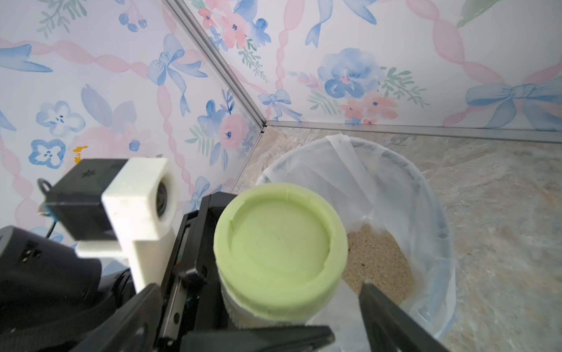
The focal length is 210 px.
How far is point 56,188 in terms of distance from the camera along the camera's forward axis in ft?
0.289

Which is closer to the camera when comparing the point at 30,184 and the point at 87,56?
the point at 30,184

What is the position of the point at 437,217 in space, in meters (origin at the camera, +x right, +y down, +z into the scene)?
(0.140, 0.035, 0.199)

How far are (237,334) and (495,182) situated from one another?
53.3cm

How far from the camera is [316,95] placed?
63.6cm

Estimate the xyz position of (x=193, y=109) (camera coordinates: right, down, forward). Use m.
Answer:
(-0.293, -0.204, 0.658)

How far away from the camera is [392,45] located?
1.434ft

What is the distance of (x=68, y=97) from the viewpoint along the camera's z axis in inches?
16.42

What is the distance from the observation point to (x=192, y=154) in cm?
68.2

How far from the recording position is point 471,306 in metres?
0.360

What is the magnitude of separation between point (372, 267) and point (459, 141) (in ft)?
1.072

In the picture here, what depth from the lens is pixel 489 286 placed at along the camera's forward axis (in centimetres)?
36.1

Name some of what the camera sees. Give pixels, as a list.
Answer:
- pale green round lid [280, 251]

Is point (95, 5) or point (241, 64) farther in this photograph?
point (241, 64)

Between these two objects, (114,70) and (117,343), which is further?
(114,70)

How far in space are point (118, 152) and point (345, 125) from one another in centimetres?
65.0

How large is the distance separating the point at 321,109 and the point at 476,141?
1.222 ft

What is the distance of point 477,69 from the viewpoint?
41.0 centimetres
